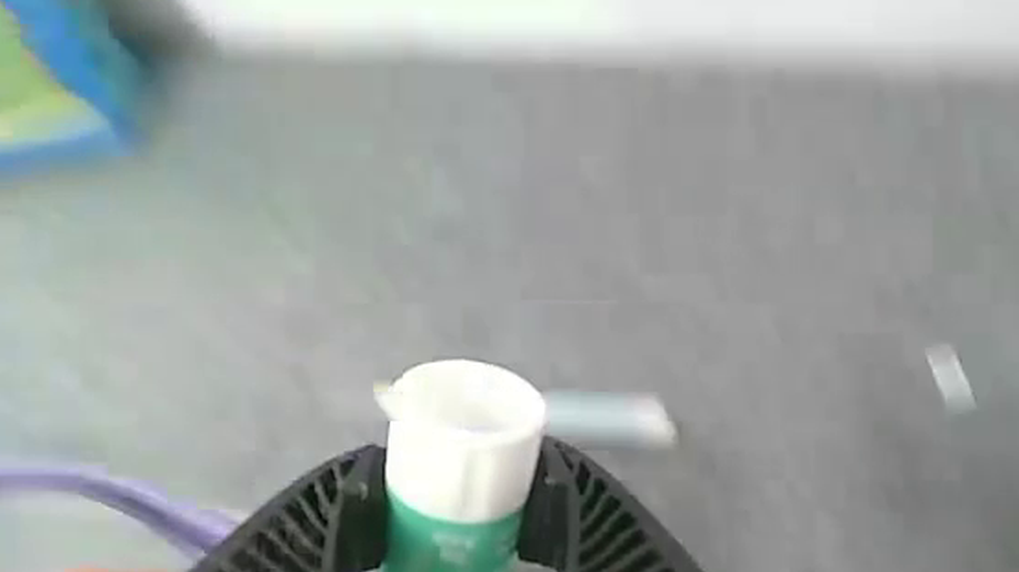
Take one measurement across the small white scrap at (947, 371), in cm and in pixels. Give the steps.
Actual size ≈ 3.2 cm
Edge pixels: (936, 345), (963, 410)
Size in the image = √((963 − 936)² + (410 − 345)²) = 70 px
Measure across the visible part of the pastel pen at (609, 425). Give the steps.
Actual size ≈ 2.8 cm
Edge pixels: (609, 446), (611, 391)
Size in the image = √((611 − 609)² + (446 − 391)²) = 55 px
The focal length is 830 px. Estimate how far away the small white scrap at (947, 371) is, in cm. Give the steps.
Distance from the camera = focal length × actual size ÷ size in the image = 830 × 3.2 ÷ 70 = 37.9 cm
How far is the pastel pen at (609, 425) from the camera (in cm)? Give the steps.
Distance from the camera = focal length × actual size ÷ size in the image = 830 × 2.8 ÷ 55 = 42.3 cm
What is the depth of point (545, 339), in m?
0.439
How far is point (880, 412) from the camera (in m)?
0.377
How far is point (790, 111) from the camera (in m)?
0.478
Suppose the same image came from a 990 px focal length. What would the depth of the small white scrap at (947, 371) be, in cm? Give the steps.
Distance from the camera = focal length × actual size ÷ size in the image = 990 × 3.2 ÷ 70 = 45.3 cm
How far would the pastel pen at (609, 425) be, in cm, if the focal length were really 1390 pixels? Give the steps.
Distance from the camera = focal length × actual size ÷ size in the image = 1390 × 2.8 ÷ 55 = 70.8 cm
